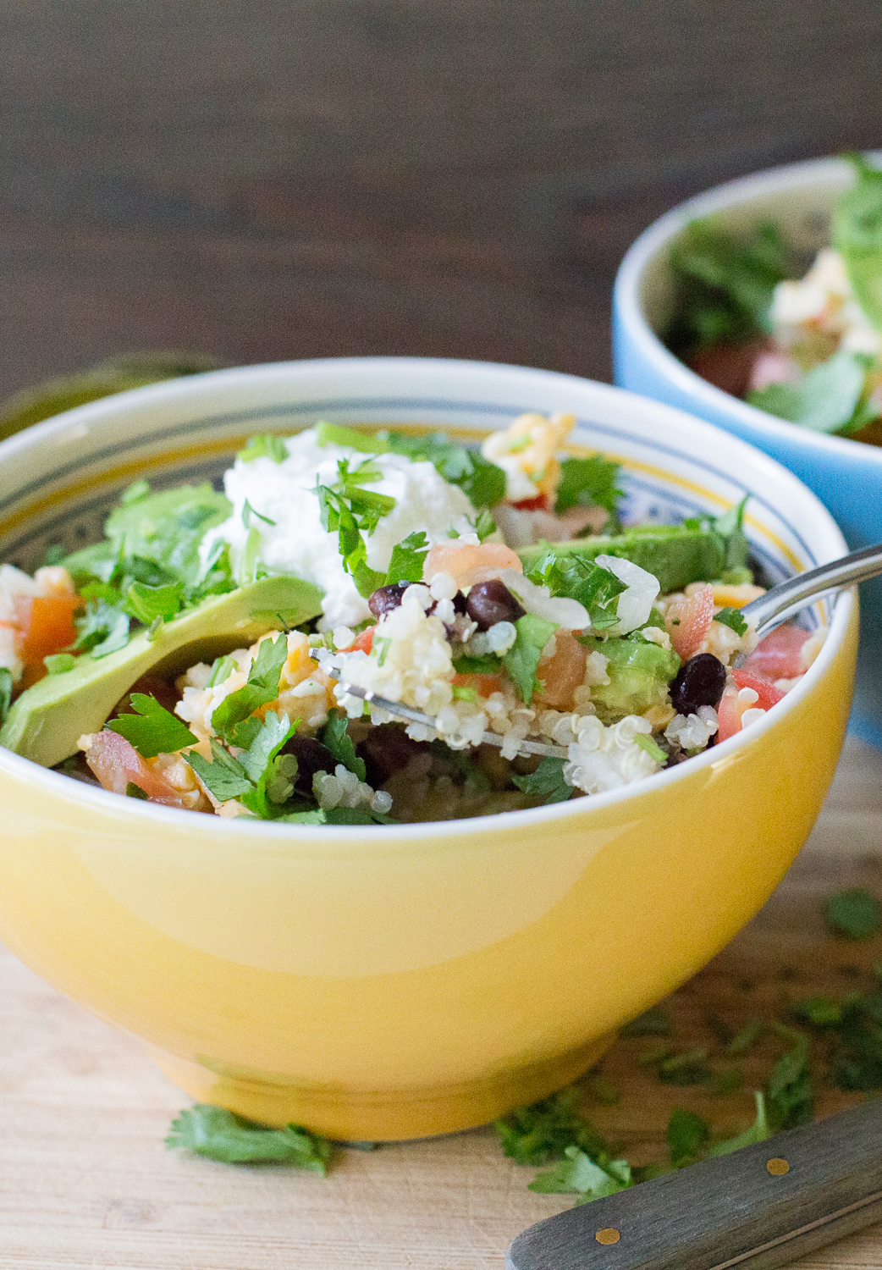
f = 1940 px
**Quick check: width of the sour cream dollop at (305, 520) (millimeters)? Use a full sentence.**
The sour cream dollop at (305, 520) is roughly 48 mm across.

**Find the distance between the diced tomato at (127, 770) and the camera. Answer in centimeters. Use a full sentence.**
Relative to the camera, the diced tomato at (127, 770) sits at a depth of 32.6 cm.

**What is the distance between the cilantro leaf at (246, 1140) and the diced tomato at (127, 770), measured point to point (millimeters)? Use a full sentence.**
The diced tomato at (127, 770) lies at a distance from the cilantro leaf at (246, 1140) of about 69 mm.

